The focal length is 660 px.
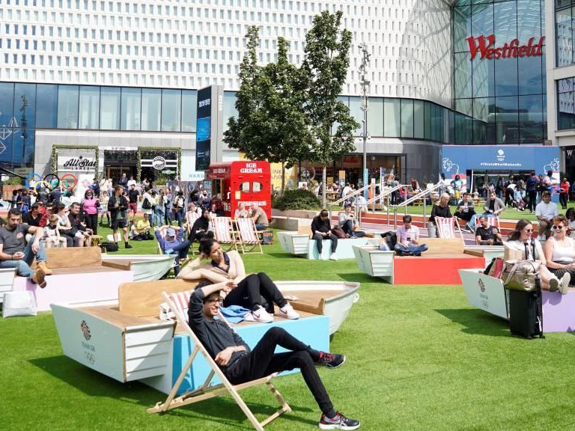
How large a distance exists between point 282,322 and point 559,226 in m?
4.51

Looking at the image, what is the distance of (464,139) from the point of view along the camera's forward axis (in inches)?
2252

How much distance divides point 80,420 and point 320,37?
87.1 feet

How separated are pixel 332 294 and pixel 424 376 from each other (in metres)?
2.05

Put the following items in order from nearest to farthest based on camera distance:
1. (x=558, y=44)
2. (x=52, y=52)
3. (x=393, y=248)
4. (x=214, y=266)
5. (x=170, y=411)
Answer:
(x=170, y=411) < (x=214, y=266) < (x=393, y=248) < (x=558, y=44) < (x=52, y=52)

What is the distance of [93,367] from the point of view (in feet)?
19.1

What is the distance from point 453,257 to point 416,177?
41.5 metres

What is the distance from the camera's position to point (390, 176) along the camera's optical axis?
115ft

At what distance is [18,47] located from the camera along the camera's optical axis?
49.1 metres

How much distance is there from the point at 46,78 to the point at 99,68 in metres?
3.83

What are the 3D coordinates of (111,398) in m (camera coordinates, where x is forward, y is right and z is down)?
(5.44, -1.42, 1.48)

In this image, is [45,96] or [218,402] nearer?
[218,402]

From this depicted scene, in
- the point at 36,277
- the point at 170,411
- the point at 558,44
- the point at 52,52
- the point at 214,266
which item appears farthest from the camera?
the point at 52,52

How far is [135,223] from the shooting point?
71.7 feet

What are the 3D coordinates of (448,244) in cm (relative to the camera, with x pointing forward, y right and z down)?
(1267, 310, 56)

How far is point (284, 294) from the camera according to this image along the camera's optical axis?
7499 millimetres

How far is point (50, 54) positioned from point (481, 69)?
34.6 metres

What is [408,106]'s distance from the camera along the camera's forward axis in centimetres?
5265

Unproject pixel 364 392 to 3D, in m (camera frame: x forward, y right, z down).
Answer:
(5.48, 0.64, 1.47)

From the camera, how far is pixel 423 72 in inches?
2098

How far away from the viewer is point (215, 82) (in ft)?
167

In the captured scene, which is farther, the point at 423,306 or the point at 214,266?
the point at 423,306

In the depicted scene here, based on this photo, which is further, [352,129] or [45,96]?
[45,96]
